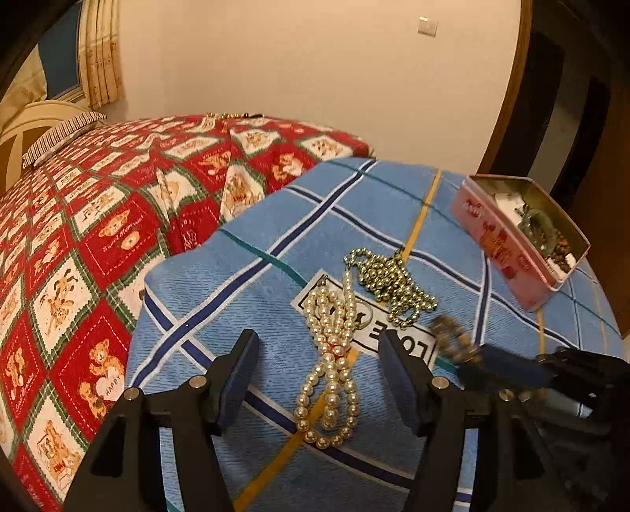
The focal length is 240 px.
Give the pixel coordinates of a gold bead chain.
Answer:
[390,284]

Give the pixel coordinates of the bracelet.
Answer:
[453, 339]

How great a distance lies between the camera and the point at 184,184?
221mm

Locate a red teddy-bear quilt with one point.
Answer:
(99, 221)

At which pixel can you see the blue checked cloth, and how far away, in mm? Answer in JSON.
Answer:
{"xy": [236, 299], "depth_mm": 127}

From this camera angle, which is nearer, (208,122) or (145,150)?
(145,150)

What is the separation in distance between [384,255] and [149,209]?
0.219 meters

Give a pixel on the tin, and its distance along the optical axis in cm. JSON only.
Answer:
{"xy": [512, 244], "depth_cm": 16.3}

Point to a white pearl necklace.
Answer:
[331,378]

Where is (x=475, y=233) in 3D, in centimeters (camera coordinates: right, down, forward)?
(15.9, -3.9, 20.6)

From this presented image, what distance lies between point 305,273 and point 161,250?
0.396 feet

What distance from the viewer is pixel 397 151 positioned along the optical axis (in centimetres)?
113.0

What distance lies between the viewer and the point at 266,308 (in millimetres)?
131

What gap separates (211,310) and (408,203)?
7.75 inches

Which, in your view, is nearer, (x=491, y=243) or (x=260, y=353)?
(x=260, y=353)

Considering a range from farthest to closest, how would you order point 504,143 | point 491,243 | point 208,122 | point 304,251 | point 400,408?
point 504,143, point 208,122, point 491,243, point 304,251, point 400,408

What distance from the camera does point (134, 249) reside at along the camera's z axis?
0.166 meters

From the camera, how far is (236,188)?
222mm

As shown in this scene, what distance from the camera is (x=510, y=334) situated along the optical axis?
141mm

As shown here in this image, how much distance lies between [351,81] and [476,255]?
3.939 ft

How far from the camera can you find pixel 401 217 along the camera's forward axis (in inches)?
8.14

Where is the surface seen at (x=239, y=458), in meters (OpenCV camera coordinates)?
(-0.035, 0.083, 0.080)

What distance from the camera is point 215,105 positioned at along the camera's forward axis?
1276 mm
